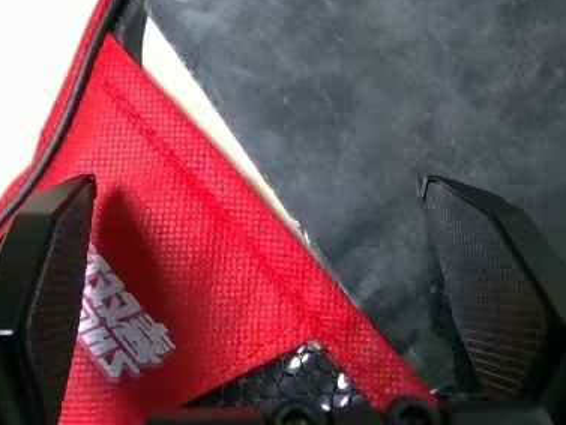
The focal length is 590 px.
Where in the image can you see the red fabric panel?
(186,253)

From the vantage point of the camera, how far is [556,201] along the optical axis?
5.06 inches

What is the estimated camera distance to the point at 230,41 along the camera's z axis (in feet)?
0.456

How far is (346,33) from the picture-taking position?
13.5cm

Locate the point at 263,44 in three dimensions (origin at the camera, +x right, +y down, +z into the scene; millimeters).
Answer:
(-5, -40, 138)

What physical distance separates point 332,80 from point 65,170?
6.7cm

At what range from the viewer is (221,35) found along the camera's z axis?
0.458 feet

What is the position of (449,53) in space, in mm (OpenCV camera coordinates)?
(37, -36, 131)

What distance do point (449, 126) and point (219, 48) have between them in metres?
0.056

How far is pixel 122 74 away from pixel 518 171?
0.306 ft

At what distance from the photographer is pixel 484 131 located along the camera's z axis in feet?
0.428

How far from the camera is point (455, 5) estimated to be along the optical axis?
132mm

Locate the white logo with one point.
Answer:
(120, 319)

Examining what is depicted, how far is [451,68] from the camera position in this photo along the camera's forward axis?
13.1 centimetres

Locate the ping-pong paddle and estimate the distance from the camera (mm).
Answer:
[500, 101], 130 mm

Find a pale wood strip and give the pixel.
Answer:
(207, 122)

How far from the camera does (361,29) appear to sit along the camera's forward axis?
0.134m
